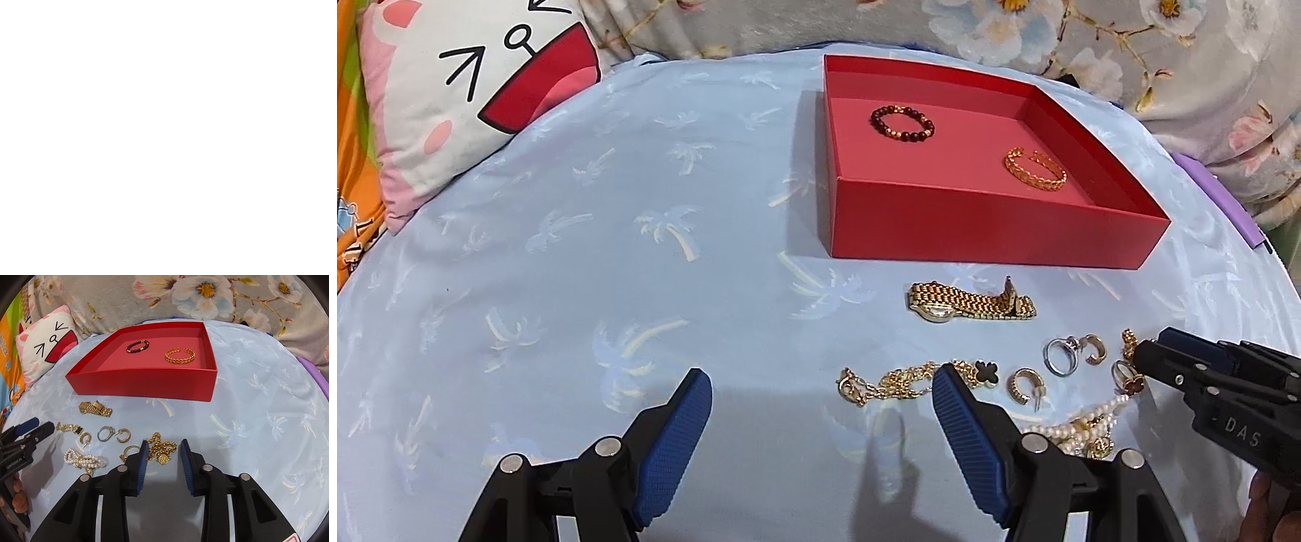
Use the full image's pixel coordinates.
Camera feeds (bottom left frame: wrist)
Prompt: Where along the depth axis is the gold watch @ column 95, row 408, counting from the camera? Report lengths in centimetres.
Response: 15.8

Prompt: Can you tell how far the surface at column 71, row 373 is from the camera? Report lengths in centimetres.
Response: 18.1

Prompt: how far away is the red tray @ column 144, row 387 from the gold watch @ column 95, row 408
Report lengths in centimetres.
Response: 7.4

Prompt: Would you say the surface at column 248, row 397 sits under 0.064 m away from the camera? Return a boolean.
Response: False

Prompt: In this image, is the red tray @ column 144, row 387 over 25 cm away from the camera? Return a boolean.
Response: False

